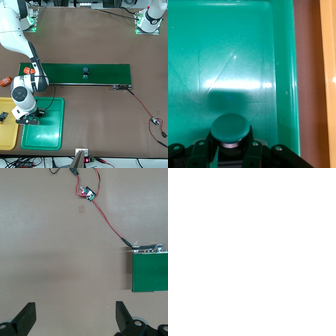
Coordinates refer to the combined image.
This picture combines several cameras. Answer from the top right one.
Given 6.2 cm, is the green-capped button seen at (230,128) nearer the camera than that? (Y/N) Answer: N
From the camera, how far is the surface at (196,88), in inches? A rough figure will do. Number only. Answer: 7
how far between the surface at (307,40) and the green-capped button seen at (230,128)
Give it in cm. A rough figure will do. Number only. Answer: 16
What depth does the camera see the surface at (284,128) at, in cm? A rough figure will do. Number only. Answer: 18
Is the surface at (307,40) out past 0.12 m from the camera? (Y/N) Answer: Y
